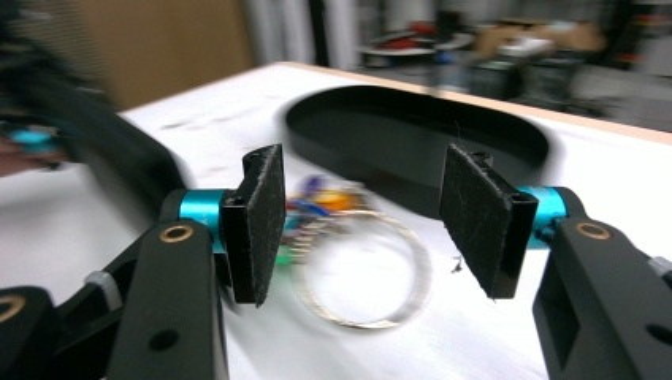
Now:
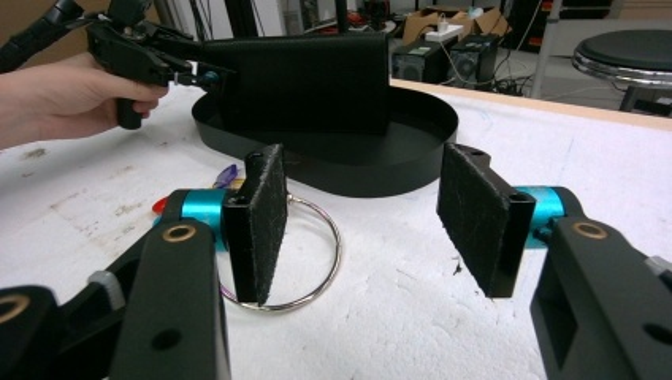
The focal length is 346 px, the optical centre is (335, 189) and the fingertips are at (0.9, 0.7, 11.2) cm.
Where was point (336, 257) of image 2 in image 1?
[415, 280]
